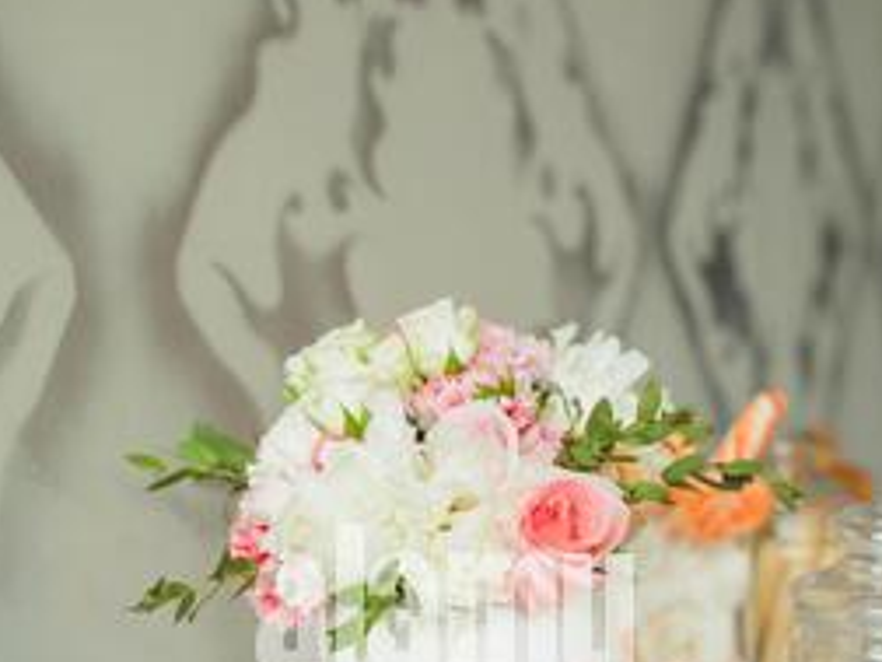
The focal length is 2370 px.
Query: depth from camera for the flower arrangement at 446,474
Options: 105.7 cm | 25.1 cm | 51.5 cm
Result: 105.7 cm
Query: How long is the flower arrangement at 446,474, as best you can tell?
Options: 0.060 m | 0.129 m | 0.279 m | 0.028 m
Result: 0.279 m
